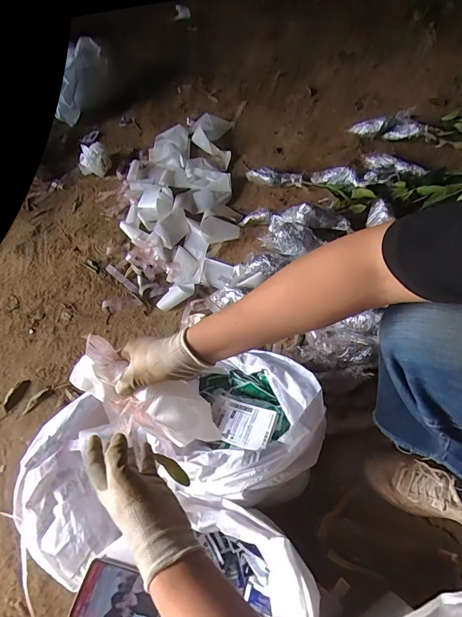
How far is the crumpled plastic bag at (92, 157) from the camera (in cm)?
126.1
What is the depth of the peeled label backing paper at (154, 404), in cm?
48.1
